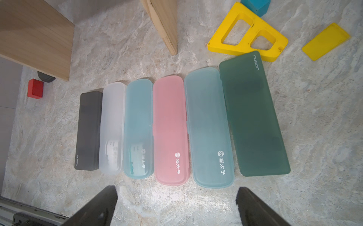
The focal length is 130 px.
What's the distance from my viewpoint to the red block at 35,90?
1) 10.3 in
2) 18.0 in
2
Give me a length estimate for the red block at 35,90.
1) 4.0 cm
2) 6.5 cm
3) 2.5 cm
2
